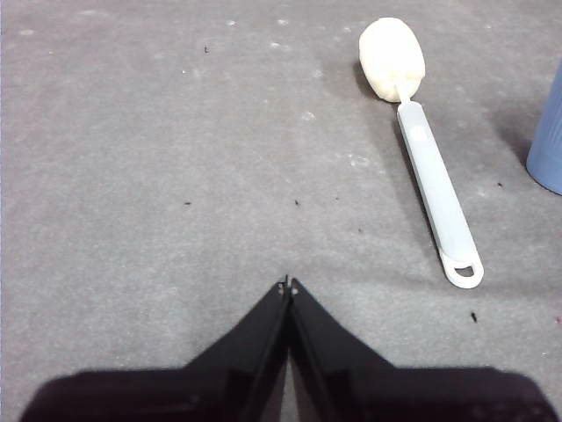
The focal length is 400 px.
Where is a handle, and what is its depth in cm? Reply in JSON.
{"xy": [451, 232], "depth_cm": 23.4}
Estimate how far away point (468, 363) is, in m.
0.190
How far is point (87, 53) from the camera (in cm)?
42.2
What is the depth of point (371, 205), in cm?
26.7
